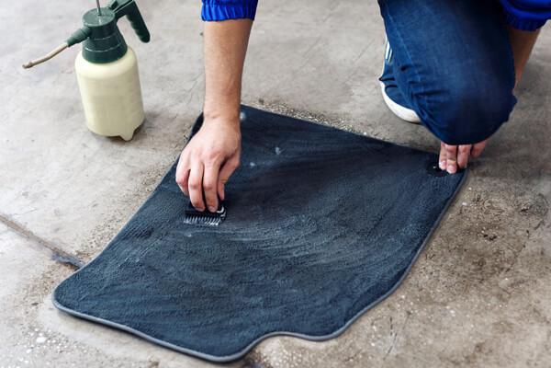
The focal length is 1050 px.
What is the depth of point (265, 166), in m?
1.93
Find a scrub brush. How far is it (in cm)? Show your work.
Pixel: (205, 215)
Endpoints: (184, 216), (225, 214)
Apparent size = √((225 − 184)² + (216 − 214)²) = 41 px
Actual size ≈ 7.2 cm
Depth = focal length × actual size / apparent size = 1050 × 7.2 / 41 = 184.4 cm
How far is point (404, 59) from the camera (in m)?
1.82
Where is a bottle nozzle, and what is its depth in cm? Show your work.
Pixel: (61, 47)
Endpoints: (25, 68), (89, 29)
Apparent size = √((89 − 25)² + (68 − 29)²) = 75 px
Actual size ≈ 13.2 cm
Depth = focal length × actual size / apparent size = 1050 × 13.2 / 75 = 184.8 cm
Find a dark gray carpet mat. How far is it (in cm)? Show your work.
Pixel: (268, 242)
Endpoints: (73, 314), (464, 173)
Apparent size = √((464 − 73)² + (314 − 173)²) = 416 px
Actual size ≈ 70.2 cm
Depth = focal length × actual size / apparent size = 1050 × 70.2 / 416 = 177.2 cm
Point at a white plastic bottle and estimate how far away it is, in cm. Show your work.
Pixel: (111, 95)
Endpoints: (103, 63), (125, 140)
Apparent size = √((125 − 103)² + (140 − 63)²) = 80 px
Actual size ≈ 14.5 cm
Depth = focal length × actual size / apparent size = 1050 × 14.5 / 80 = 190.3 cm
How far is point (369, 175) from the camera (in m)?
1.91
